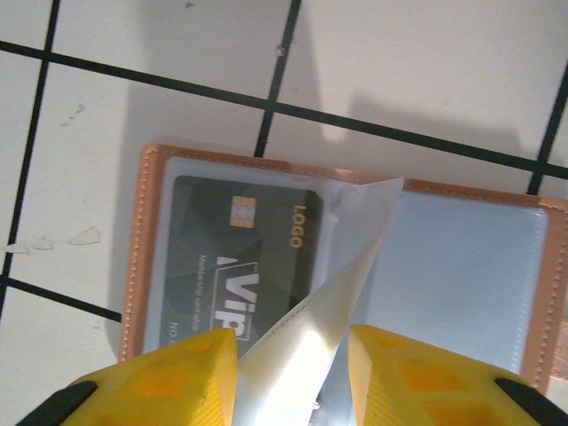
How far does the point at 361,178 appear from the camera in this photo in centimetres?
13.1

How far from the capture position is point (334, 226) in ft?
0.425

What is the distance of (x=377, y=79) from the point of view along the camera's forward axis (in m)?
0.129

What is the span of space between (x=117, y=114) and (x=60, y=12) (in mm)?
50

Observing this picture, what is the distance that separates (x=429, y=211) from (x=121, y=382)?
0.106 meters

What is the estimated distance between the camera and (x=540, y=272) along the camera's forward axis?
12.1cm

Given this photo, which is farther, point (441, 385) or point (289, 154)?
point (289, 154)

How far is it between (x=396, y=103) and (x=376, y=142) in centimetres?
1.6

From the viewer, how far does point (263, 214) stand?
0.417 ft

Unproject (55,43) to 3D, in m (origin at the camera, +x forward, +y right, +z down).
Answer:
(0.146, -0.096, -0.073)

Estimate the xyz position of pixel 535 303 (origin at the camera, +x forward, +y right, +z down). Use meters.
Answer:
(0.122, 0.088, 0.030)

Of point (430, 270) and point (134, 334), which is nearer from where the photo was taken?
point (430, 270)

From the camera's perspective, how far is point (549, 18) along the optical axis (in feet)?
0.393

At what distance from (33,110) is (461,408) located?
0.599ft

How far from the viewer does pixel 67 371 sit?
0.153 m

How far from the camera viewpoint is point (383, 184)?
12.9 centimetres

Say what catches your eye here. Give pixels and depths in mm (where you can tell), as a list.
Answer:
- loose transparent sleeve leaf (333, 311)
- card holder (461, 266): 123 mm

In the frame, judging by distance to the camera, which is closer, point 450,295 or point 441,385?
point 441,385
